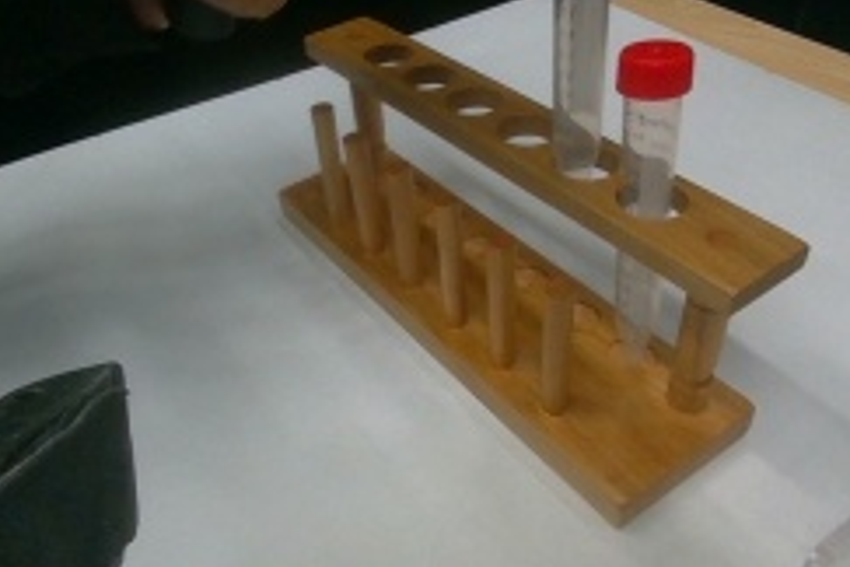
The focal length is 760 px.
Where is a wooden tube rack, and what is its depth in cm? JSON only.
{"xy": [624, 418], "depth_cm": 27.0}
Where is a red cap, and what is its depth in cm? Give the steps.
Pixel: (655, 61)
Endpoints: (620, 70), (690, 70)
Apparent size = 690 − 620 = 70 px
Real size ≈ 1.9 cm
Depth = focal length × real size ÷ apparent size = 760 × 1.9 ÷ 70 = 20.6 cm
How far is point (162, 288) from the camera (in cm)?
36.5
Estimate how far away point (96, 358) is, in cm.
33.2
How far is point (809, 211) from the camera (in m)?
0.372
